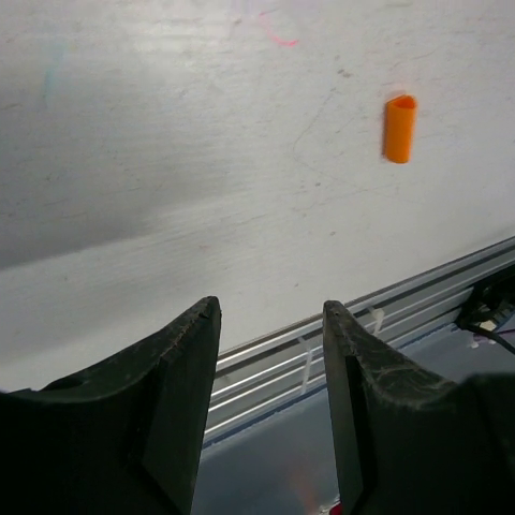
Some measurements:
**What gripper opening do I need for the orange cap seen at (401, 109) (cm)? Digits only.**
1.3

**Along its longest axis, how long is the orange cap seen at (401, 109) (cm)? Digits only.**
3.1

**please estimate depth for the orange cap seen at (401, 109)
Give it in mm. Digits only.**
187

